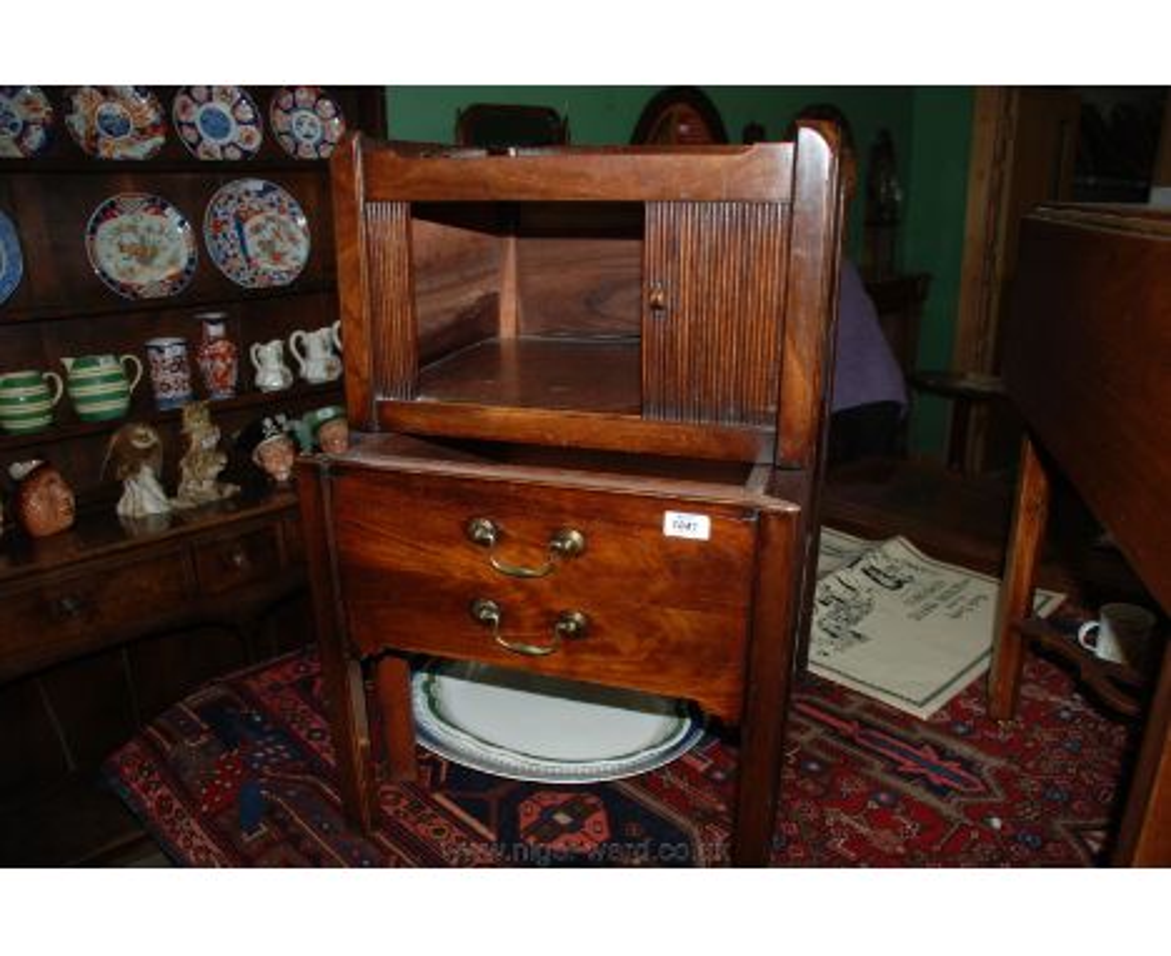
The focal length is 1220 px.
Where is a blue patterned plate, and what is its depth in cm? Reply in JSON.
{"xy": [141, 246], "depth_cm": 238.6}
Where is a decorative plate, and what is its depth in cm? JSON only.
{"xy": [546, 724], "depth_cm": 155.6}
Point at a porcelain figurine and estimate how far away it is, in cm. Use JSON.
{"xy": [201, 461], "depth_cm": 237.8}
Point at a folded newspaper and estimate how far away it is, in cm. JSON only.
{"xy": [902, 621], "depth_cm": 178.6}
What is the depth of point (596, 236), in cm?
170.3
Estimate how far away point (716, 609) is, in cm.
130.7
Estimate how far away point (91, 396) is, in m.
2.31
